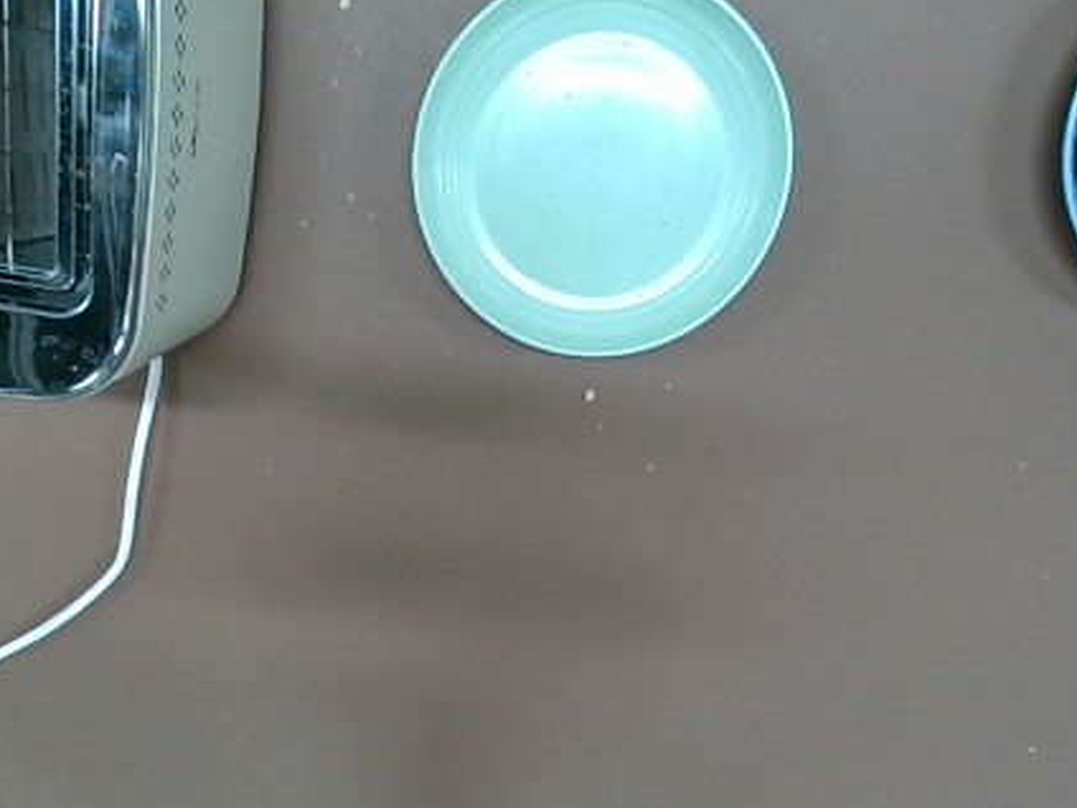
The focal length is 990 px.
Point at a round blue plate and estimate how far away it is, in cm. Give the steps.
Location: (605, 143)
Endpoints: (415, 158), (791, 158)
Size in the image = 791 − 415 = 376 px
True size ≈ 19.7 cm
Depth = focal length × true size / size in the image = 990 × 19.7 / 376 = 51.9 cm
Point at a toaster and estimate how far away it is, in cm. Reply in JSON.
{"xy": [97, 13], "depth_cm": 36.4}
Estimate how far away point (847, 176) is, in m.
0.531
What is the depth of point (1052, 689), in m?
0.625
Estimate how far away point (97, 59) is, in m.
0.369
